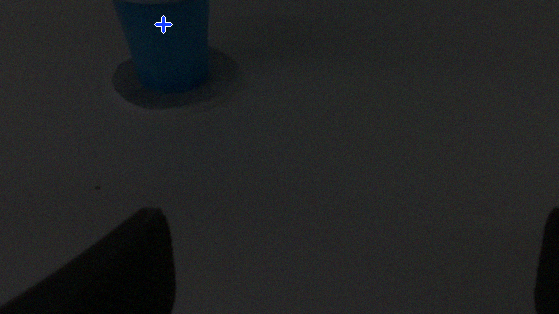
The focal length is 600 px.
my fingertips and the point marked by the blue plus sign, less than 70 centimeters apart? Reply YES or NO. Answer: YES.
